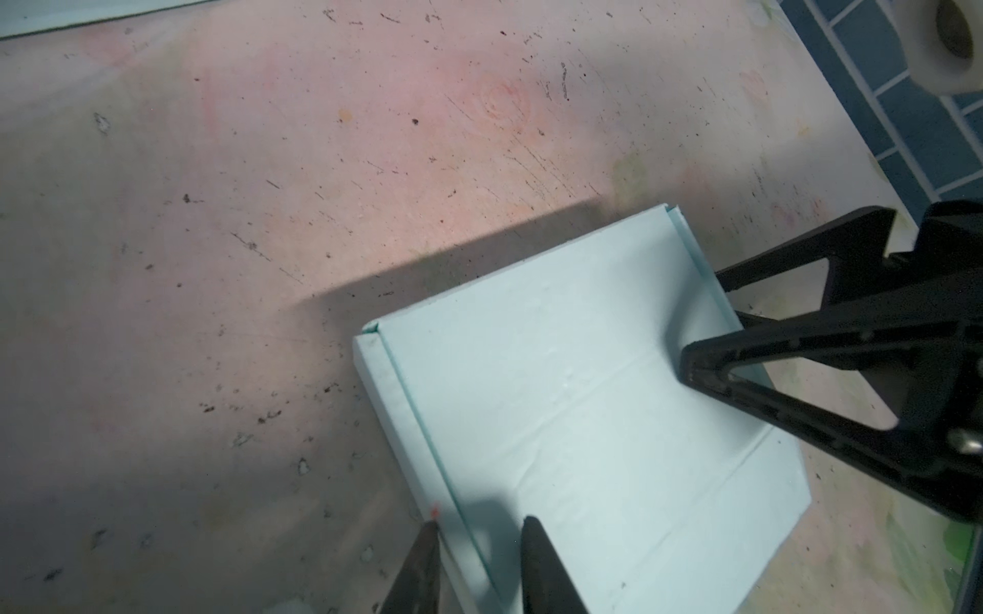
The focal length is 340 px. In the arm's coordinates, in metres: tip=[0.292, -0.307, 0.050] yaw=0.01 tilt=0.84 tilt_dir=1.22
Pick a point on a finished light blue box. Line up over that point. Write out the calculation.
Finished light blue box: pixel (537, 410)
Going straight down, the gripper lands at: (475, 535)
Error right in the picture ≈ 0.021 m
Error up in the picture ≈ 0.032 m
Picture right, in the arm's axes = (cos(yaw), sin(yaw)) = (cos(0.01), sin(0.01)) = (1.000, 0.010)
Picture up, in the arm's axes = (-sin(yaw), cos(yaw)) = (-0.010, 1.000)
Move = error right * picture right + error up * picture up = 0.021 * (1.000, 0.010) + 0.032 * (-0.010, 1.000) = (0.021, 0.032) m
Target = tip + move = (0.292, -0.307) + (0.021, 0.032) = (0.313, -0.275) m
Length of the move = sqrt(0.021^2 + 0.032^2) = 0.038 m
Already lined up (within 0.02 m)? 0.038 >= 0.02, so no
